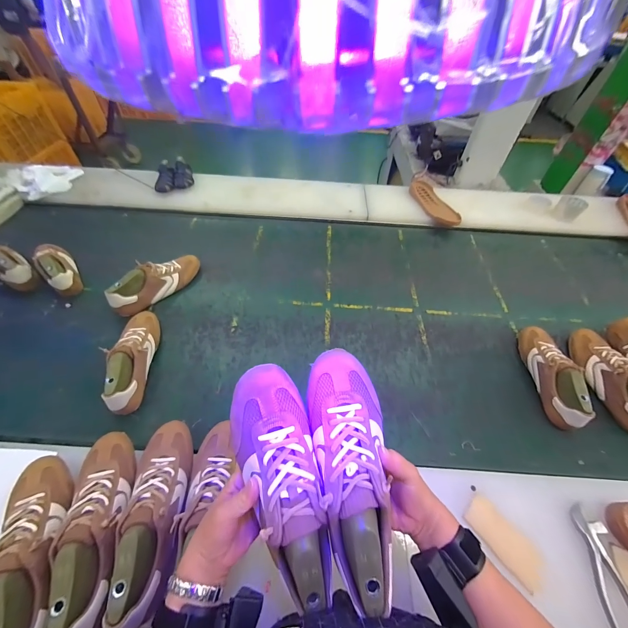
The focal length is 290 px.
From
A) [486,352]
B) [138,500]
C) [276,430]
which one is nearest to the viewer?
[276,430]

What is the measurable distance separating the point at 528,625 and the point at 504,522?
230 millimetres

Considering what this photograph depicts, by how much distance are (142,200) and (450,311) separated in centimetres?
119.8

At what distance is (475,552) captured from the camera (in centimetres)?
32.4

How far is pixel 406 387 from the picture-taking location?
706 mm

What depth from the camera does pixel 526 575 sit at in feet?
1.489

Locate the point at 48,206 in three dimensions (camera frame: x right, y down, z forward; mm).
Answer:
(-1037, -418, 1111)

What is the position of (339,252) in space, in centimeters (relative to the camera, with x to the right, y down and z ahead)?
(9.0, -22.0, 101.5)

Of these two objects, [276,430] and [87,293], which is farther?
[87,293]

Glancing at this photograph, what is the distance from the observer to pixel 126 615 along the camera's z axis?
363mm

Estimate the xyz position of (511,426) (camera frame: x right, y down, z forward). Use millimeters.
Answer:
(451, 256, 654)

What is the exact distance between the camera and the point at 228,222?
1110 mm

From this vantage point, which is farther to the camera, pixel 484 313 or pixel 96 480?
pixel 484 313

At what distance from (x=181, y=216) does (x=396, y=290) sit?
2.835 ft

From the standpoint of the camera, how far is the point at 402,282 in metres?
0.934

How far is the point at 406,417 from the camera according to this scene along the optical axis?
0.665 meters

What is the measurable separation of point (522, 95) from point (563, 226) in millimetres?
508

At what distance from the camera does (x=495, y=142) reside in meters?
1.136

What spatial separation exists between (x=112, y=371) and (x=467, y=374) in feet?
2.725

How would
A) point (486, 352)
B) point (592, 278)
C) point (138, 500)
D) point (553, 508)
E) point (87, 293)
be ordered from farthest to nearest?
point (592, 278) → point (87, 293) → point (486, 352) → point (553, 508) → point (138, 500)

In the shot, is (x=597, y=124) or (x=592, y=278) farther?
(x=597, y=124)

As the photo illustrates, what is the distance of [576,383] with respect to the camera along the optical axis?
62.9cm

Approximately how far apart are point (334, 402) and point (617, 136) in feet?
6.198
